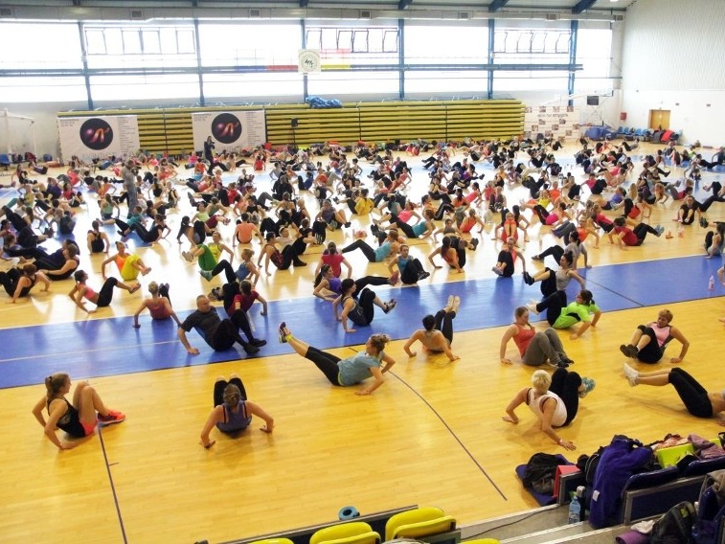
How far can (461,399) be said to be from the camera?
8.92 m

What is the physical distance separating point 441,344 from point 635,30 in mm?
42055

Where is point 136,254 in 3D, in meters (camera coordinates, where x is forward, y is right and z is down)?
(15.48, -5.51, -0.43)

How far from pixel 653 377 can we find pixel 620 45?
142 ft

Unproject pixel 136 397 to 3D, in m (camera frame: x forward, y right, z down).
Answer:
(9.13, -3.25, 1.81)

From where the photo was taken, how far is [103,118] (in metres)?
35.3

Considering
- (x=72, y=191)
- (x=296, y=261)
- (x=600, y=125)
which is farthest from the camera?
(x=600, y=125)

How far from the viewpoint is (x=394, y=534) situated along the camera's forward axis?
16.3ft

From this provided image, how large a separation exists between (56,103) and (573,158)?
95.5 ft

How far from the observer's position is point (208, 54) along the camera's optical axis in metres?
37.9

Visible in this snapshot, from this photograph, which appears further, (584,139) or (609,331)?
(584,139)

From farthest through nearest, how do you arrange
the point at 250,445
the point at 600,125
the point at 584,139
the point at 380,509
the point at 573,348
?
the point at 600,125 → the point at 584,139 → the point at 573,348 → the point at 250,445 → the point at 380,509

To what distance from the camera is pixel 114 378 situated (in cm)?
977

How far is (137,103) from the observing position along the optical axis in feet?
124

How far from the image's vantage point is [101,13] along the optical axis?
33280 millimetres

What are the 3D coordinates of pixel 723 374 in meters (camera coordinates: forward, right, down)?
(9.52, 5.32, 1.50)

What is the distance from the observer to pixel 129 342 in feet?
36.6

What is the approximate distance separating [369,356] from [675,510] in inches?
189

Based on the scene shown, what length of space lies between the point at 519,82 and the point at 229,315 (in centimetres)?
3848

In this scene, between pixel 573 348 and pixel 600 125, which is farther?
pixel 600 125

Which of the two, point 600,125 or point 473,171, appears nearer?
point 473,171

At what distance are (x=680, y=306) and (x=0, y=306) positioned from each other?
44.7ft

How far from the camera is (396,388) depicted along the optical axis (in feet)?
30.5
